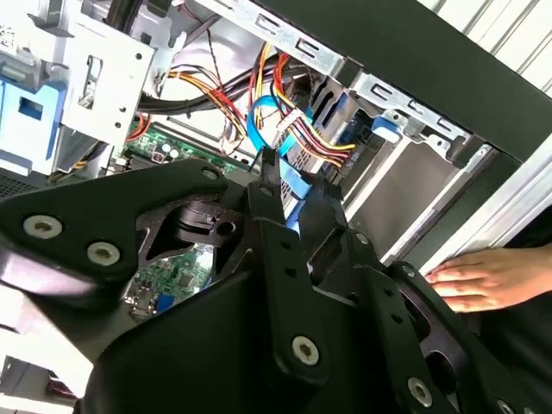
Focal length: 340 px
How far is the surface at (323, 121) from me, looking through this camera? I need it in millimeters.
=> ~257 mm
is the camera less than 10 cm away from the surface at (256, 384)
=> yes
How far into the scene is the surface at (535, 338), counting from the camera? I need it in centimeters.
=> ~65.4 cm
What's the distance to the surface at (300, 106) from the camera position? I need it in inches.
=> ~12.3 in
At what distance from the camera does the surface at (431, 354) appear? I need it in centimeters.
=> ~9.9 cm
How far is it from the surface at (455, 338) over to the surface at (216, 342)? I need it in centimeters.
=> ~6.8 cm
